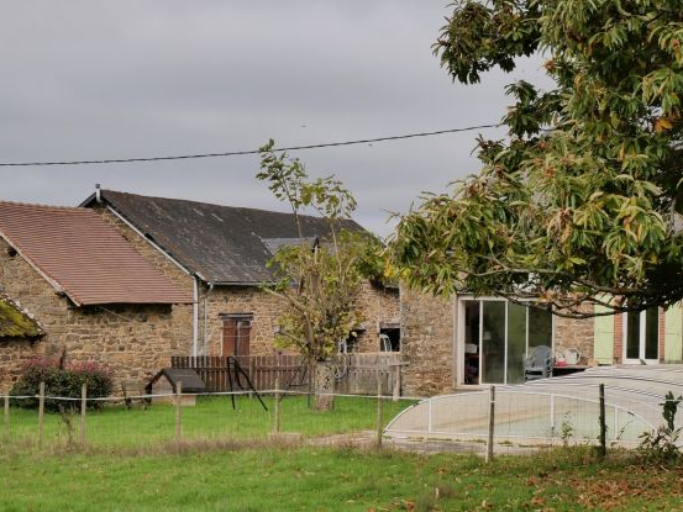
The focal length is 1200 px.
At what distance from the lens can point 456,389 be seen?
29396 millimetres

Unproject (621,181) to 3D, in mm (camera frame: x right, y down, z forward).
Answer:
(2643, -699, 11359)

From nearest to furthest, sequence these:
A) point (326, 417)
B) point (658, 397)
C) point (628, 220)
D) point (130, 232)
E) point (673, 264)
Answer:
point (628, 220), point (673, 264), point (658, 397), point (326, 417), point (130, 232)

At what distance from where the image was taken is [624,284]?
12.8 metres

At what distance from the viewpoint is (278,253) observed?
2796 cm

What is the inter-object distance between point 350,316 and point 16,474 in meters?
12.7

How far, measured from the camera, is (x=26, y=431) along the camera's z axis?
22.4 m

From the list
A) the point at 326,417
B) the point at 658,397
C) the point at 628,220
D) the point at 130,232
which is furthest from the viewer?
the point at 130,232

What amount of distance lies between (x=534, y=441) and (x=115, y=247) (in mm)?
17250

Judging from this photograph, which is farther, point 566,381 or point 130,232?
point 130,232

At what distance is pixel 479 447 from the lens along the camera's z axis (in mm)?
18758

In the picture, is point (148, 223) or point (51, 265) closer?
point (51, 265)

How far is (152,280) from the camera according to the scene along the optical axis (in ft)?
105

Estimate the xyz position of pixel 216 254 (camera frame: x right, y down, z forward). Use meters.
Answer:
(-4.12, -0.04, 39.50)

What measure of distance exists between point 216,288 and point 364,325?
674 cm

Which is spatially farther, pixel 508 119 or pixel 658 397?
pixel 658 397

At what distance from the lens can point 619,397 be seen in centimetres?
1884

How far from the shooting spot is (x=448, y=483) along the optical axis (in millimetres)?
14399

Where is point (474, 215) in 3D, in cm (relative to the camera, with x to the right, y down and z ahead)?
(124, -38, 1118)

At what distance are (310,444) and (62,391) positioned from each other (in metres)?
9.65

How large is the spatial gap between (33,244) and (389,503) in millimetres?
19169

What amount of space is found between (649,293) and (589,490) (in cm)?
230

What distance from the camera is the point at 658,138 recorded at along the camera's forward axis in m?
11.5
